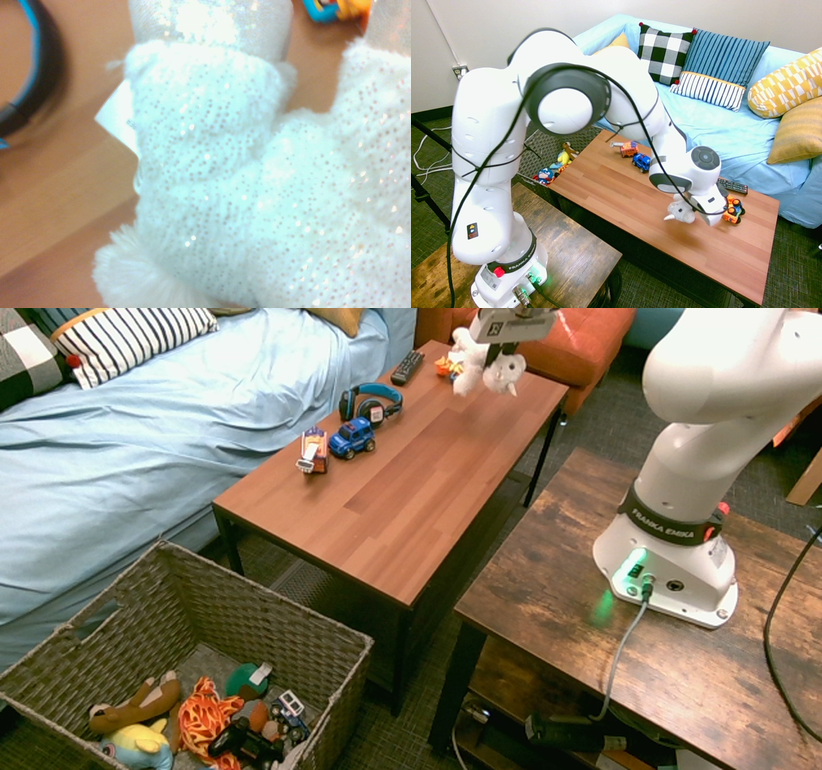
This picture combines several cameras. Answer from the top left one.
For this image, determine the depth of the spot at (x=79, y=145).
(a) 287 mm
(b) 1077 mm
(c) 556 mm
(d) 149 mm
a
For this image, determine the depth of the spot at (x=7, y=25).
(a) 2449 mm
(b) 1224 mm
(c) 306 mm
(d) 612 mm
c
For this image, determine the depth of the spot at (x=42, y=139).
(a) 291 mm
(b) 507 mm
a
